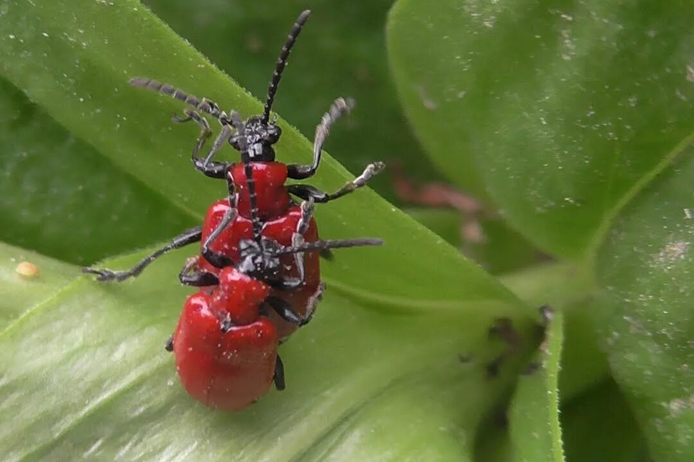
Pixel column 78, row 113 has a depth from the camera of 1.3 in.
Pixel column 93, row 172 lies at roughly 1.5 in from the camera.
The red beetle at column 261, row 181 lies at roughly 1.4 in from the camera.
The 3D distance between pixel column 93, row 172 and the red beetle at column 261, row 181 comes to 0.2 in.
The actual distance between pixel column 576, row 332 and pixel column 29, row 140 is close to 0.7 in.
In camera coordinates, pixel column 29, row 140 has a depth of 1.5 in.
